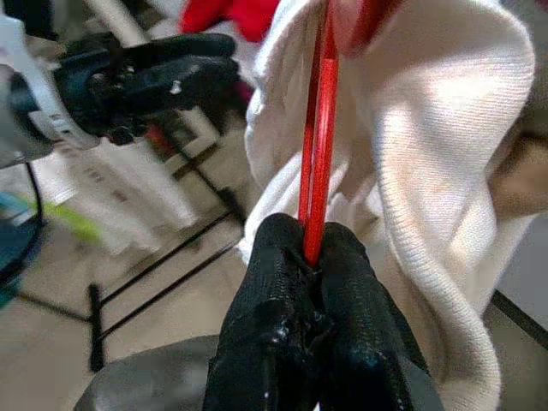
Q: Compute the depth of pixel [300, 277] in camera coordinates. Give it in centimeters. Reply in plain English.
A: I'd estimate 7.0 cm.
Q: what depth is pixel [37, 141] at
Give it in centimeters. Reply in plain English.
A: Around 21.8 cm.
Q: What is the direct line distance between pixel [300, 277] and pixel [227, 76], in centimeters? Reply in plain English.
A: roughly 17.4 cm
